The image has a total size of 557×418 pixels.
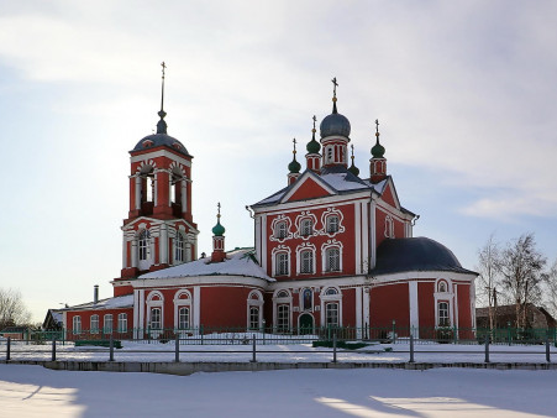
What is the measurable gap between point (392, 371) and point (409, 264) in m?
20.3

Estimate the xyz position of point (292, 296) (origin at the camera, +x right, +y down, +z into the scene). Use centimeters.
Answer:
(78, 499, 3992)

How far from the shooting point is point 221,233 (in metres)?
42.3

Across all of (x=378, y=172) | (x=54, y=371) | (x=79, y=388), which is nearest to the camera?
(x=79, y=388)

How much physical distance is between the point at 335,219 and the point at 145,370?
77.3 feet

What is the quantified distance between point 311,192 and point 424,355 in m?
19.9

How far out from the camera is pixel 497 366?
1750 centimetres

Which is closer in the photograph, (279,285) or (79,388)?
(79,388)

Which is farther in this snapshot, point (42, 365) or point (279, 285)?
point (279, 285)

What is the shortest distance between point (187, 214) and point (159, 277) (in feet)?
36.4

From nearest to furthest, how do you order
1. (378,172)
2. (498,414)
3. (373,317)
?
(498,414)
(373,317)
(378,172)

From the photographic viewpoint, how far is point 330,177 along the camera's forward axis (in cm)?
4273

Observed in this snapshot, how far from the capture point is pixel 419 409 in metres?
11.4

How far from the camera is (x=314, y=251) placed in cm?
4003

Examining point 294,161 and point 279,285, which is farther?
point 294,161

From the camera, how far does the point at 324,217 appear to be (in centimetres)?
4004

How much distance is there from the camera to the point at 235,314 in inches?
1508

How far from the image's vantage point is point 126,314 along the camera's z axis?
155 ft

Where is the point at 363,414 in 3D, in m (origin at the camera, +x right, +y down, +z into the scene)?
(1.31, 3.17, 10.75)

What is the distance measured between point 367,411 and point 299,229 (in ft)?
97.4

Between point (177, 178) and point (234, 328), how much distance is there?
796 inches

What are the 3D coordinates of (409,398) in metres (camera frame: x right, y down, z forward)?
(2.41, 3.49, 12.86)

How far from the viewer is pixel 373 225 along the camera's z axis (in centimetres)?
3857
